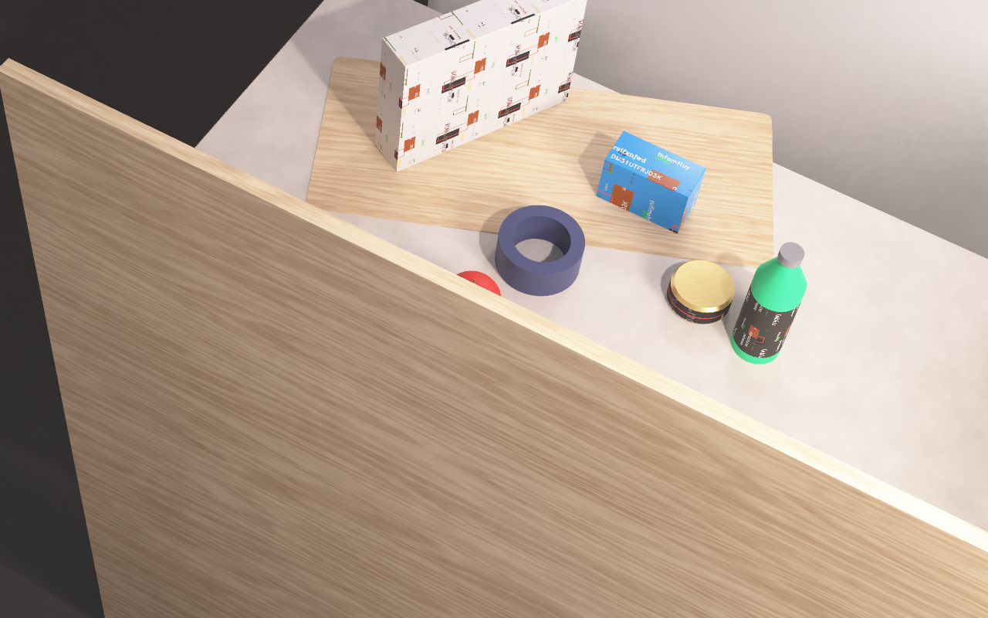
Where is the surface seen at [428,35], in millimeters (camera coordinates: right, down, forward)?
(-83, -349, 2149)

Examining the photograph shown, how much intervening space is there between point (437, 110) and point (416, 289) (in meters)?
0.605

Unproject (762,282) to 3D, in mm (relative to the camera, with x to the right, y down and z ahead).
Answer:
(328, -32, 2049)

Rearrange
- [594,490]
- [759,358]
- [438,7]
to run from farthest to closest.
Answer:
[438,7]
[759,358]
[594,490]

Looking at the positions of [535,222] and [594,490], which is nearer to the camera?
[594,490]

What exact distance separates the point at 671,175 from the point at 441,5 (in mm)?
848

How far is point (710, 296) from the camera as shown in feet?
7.111

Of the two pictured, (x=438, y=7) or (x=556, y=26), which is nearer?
(x=556, y=26)

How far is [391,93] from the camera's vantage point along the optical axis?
218.4 cm

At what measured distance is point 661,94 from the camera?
2821 millimetres

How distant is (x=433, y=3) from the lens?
9.604ft

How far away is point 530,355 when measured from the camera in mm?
1658

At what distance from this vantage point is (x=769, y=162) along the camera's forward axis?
2359 millimetres

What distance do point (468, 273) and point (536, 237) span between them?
0.160 metres

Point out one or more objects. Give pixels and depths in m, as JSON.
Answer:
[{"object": "box", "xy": [473, 74], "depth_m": 2.210}]

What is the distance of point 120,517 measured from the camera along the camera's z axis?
2467mm

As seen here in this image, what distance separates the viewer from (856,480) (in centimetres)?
156.4

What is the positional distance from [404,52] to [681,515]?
28.86 inches
